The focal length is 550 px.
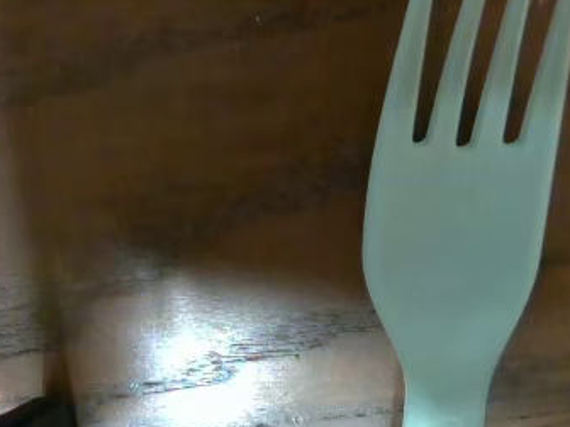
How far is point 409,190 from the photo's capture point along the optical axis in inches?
3.10

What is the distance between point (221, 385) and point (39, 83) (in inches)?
2.13

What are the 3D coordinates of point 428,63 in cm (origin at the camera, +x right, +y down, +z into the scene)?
(2.0, -2.0, 7.4)

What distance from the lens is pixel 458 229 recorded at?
0.079 metres

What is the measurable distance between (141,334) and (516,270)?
60 millimetres

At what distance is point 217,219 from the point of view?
0.275ft

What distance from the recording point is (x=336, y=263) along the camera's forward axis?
84 millimetres

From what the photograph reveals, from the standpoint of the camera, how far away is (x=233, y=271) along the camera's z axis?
86 mm

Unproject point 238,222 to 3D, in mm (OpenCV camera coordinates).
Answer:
(-7, 1, 84)

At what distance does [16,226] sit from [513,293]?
0.251 feet

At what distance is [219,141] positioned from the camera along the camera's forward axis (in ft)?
0.263

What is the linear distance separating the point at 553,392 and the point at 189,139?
0.072m

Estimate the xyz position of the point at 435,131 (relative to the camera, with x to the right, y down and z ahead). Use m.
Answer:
(0.021, -0.011, 0.077)

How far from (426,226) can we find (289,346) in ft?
0.098

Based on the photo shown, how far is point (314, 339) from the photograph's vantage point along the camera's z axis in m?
0.089

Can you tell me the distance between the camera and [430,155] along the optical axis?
0.254ft

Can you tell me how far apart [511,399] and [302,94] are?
0.201 ft

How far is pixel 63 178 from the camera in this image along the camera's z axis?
0.084 meters
